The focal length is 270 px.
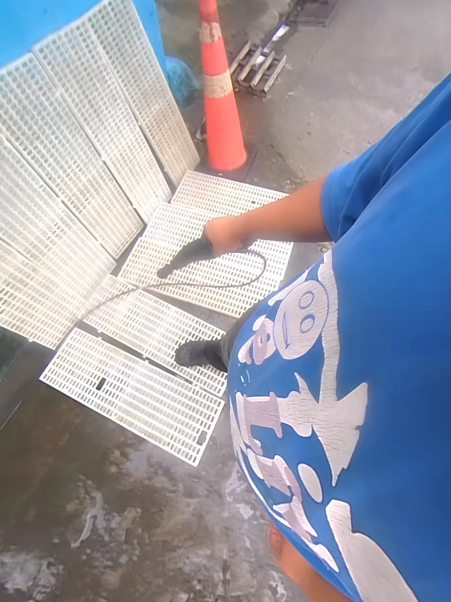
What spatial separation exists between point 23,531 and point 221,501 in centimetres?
86.4

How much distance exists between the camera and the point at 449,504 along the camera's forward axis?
0.13 metres

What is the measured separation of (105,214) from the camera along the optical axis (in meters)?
1.55

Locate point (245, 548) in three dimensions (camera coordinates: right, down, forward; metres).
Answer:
(0.082, 1.026, 1.115)

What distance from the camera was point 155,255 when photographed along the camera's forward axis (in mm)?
1660

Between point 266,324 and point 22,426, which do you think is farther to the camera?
point 22,426

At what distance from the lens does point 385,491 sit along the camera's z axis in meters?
0.16

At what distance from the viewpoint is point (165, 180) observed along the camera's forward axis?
179.6 centimetres

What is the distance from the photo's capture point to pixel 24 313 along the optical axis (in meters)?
1.30

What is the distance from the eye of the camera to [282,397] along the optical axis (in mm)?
253

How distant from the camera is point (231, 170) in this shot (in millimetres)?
2014

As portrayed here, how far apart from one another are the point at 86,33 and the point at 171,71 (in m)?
0.83

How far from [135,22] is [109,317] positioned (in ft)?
4.97

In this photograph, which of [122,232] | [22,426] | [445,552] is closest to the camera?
[445,552]

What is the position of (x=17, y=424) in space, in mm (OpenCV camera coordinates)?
(-1013, 599, 1310)

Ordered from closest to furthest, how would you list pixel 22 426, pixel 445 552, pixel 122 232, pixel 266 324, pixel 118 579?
pixel 445 552
pixel 266 324
pixel 118 579
pixel 22 426
pixel 122 232

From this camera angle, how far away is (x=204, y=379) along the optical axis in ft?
4.43

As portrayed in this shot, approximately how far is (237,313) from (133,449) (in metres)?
0.83

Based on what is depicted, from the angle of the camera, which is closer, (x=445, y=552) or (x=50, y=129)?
(x=445, y=552)

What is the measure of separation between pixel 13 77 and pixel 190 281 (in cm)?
109.5

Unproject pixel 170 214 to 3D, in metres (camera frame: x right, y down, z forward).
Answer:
(-0.362, -0.569, 1.778)

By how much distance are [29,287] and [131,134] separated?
98.9cm

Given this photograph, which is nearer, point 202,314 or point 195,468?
point 195,468
